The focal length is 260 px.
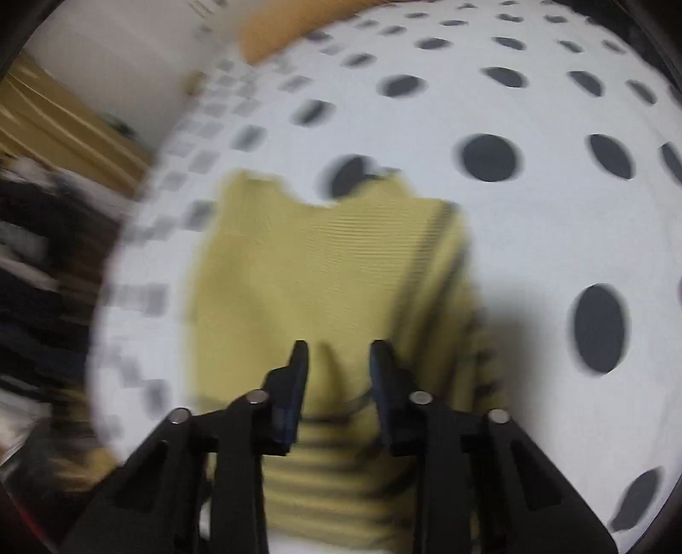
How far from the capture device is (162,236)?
0.442m

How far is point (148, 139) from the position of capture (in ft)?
4.960

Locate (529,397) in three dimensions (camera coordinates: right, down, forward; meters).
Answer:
(0.123, 0.076, 0.124)

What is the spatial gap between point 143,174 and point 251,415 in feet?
7.263

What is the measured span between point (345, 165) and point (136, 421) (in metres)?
0.527

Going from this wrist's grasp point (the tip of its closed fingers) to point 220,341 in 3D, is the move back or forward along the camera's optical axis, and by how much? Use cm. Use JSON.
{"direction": "forward", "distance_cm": 6.0}

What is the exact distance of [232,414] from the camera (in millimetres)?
67

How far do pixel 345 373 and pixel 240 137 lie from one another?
48.7 cm

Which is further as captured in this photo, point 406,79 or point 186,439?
point 406,79

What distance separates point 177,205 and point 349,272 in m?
0.485

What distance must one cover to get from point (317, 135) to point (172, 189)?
0.428 m

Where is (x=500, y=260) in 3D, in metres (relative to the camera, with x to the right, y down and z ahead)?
(0.117, -0.015, 0.164)

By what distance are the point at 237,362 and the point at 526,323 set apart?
0.206 meters

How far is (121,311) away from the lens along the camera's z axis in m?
0.448

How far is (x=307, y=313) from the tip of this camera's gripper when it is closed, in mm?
46

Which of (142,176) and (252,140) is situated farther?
(142,176)

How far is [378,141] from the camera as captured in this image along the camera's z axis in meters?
0.258

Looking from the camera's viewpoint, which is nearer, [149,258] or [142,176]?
[149,258]

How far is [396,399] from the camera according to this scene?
7.8 cm

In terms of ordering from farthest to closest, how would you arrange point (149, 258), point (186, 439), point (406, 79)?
1. point (149, 258)
2. point (406, 79)
3. point (186, 439)

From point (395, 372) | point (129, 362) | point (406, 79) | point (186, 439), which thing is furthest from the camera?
point (129, 362)

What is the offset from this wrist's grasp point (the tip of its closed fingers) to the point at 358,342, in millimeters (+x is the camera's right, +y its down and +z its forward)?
(10, -2, 12)

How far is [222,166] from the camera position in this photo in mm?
419

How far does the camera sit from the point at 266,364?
0.543 feet

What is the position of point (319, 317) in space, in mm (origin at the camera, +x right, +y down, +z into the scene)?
(-12, 23, 161)

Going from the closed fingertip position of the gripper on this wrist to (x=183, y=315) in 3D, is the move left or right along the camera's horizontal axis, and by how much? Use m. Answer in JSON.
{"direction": "left", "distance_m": 0.217}

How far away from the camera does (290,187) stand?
0.967 feet
